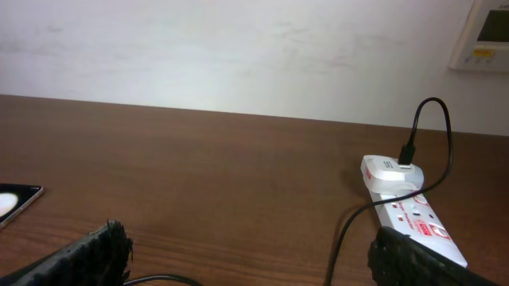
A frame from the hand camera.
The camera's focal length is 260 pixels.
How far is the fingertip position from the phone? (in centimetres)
approx 40.9 centimeters
